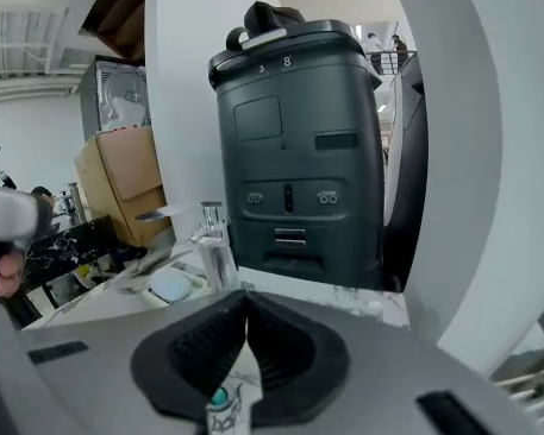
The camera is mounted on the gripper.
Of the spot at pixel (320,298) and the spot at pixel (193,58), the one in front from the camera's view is the spot at pixel (320,298).
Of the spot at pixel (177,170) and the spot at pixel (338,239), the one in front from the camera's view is the spot at pixel (338,239).
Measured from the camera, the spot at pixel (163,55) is 45.4 cm away.
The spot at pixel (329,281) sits 60.3 cm from the camera.
